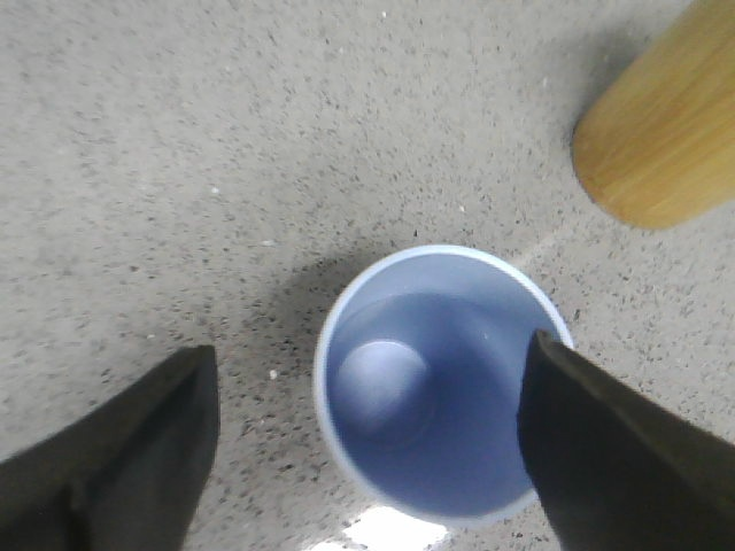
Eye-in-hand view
[request] How far back from the lens is the surface at (702, 412) in mm? No need to be exact. Answer in JSON.
[reply] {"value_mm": 282}
[request] How far back from the lens is the surface at (331, 192) in mm? No need to be exact. Answer in JSON.
[reply] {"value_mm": 283}
[request] How far back from the lens is the surface at (218, 534) in mm? No need to be exact. Answer in JSON.
[reply] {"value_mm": 233}
[request] How far back from the lens is the surface at (633, 203) in mm? No need to be exact. Answer in JSON.
[reply] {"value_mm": 285}
[request] How far back from the lens is the surface at (332, 501) in mm? No need to be exact. Answer in JSON.
[reply] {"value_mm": 243}
[request] How far back from the lens is the surface at (552, 517) in mm? No need to be exact. Answer in JSON.
[reply] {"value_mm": 98}
[request] depth of the surface at (7, 169)
Use mm. No need to be exact. Answer in JSON.
[reply] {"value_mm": 261}
[request] From the surface at (7, 169), how far is the surface at (702, 412) in mm? No need to be exact. Answer in JSON.
[reply] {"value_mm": 352}
